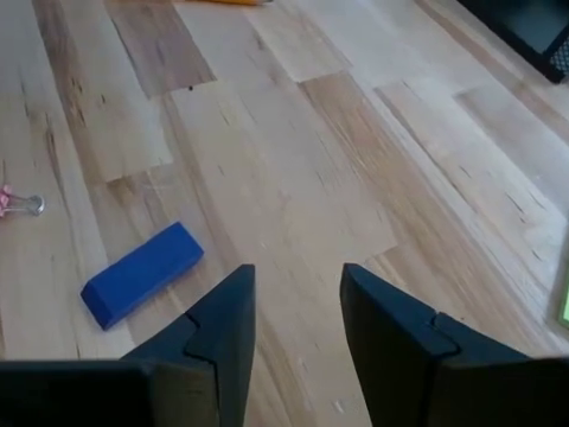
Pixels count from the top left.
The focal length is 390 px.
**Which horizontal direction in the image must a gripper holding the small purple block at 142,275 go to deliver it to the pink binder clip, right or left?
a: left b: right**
a: left

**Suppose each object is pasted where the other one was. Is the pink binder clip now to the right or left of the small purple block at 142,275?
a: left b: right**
b: right

